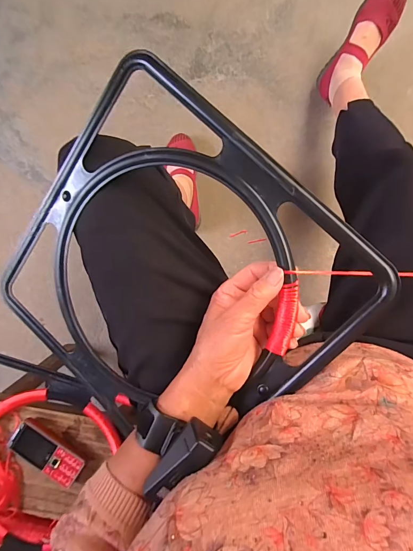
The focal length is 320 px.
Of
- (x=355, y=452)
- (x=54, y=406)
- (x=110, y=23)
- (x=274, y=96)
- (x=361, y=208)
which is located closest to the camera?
(x=355, y=452)

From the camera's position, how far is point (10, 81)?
98.3cm

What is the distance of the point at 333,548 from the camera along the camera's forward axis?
15.9 cm

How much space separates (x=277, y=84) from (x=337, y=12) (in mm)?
240

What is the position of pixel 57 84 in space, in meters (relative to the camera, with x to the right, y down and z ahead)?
(-0.409, -0.537, 0.970)

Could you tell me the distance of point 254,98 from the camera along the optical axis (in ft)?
2.80

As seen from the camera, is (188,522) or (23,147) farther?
(23,147)

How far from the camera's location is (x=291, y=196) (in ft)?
0.90

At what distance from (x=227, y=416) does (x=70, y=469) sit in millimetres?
383

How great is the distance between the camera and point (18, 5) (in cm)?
96.4

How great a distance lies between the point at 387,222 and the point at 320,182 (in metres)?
0.42

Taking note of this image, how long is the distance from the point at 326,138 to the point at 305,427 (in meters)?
0.78

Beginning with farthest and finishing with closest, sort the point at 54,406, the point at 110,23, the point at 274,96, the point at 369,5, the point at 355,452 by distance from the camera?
the point at 110,23 → the point at 274,96 → the point at 369,5 → the point at 54,406 → the point at 355,452

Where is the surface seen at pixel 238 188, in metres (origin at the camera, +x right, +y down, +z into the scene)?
(0.031, -0.079, 0.294)

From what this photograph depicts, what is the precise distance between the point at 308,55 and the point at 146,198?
2.495 feet

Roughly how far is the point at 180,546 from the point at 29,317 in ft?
1.06

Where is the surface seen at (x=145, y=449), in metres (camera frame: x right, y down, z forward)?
(-0.053, 0.157, 0.293)

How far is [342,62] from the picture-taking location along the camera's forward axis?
27.69 inches

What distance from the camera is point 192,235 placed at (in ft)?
1.30

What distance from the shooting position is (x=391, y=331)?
38.7cm

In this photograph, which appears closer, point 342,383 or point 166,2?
point 342,383

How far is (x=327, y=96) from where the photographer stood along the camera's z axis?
0.77 m

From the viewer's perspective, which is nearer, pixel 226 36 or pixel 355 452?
pixel 355 452
